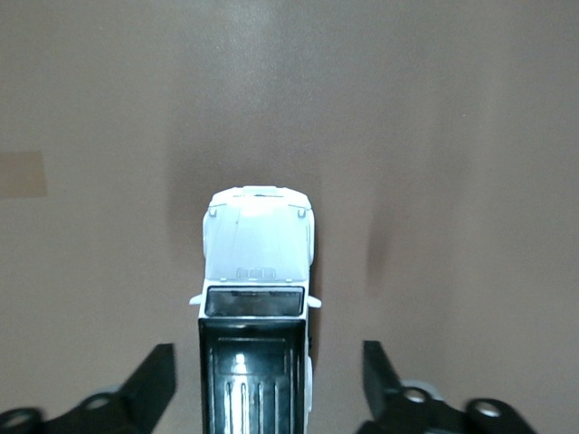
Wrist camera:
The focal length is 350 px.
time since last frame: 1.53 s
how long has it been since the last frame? 1.53 s
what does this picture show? a white and black toy vehicle seen from above on a plain brownish-grey surface, with the two black gripper fingers at the bottom edge.
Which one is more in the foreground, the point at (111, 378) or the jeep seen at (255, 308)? The jeep seen at (255, 308)
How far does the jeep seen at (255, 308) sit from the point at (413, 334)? Approximately 9.7 centimetres
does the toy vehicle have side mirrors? yes, one on each side
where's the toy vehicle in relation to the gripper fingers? between the two fingers
